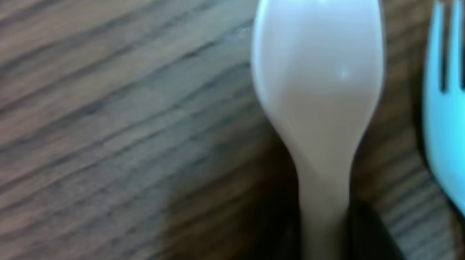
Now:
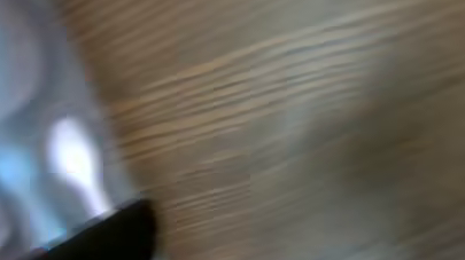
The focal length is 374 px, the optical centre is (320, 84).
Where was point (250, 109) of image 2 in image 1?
out of view
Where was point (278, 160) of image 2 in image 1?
out of view
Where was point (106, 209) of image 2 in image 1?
out of view
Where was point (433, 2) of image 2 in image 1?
out of view
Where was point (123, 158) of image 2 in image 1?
out of view
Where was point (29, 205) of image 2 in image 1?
out of view
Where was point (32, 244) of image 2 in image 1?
out of view
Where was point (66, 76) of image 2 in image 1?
out of view
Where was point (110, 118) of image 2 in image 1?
out of view
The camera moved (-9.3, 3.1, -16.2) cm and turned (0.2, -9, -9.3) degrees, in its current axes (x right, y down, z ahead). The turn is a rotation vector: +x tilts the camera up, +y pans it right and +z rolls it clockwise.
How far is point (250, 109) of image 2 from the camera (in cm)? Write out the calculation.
Same point in image 1: out of view, so can't triangulate
Depth ≈ 27.4 cm
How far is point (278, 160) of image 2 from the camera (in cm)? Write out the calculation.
Same point in image 1: out of view, so can't triangulate
Depth ≈ 27.3 cm
